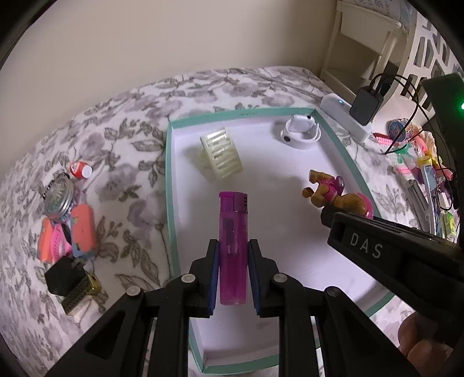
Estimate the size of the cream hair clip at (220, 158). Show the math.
Real size ≈ 4.8 cm
Edge pixels: (210, 133), (227, 176)
Size in the image = √((227 - 210)² + (176 - 133)²) = 46 px
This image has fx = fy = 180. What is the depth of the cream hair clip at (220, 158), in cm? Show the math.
Depth = focal length × real size / size in the image = 180 × 4.8 / 46 = 18.8 cm
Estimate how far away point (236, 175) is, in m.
0.21
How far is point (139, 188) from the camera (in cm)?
20.7
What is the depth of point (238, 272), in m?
0.11
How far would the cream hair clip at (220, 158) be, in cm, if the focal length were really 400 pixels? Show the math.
Depth = focal length × real size / size in the image = 400 × 4.8 / 46 = 41.7 cm
